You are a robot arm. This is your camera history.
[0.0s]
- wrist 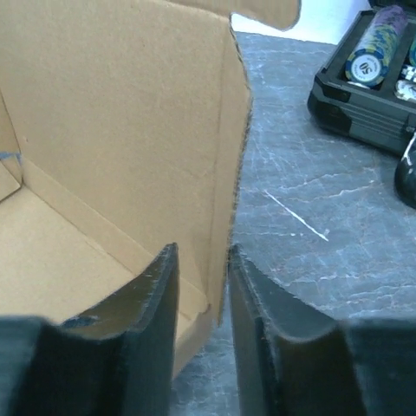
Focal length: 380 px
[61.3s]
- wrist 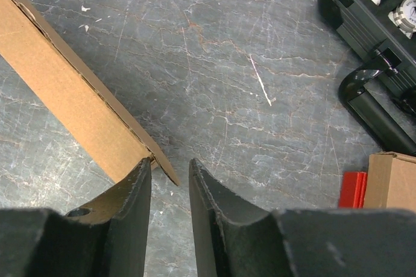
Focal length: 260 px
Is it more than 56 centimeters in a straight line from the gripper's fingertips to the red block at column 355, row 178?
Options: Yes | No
No
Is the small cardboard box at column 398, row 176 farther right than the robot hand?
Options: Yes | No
Yes
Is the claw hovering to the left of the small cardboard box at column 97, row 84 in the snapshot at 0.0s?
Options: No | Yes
No
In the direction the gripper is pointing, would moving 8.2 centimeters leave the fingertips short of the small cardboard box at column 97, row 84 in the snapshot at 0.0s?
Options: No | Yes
No
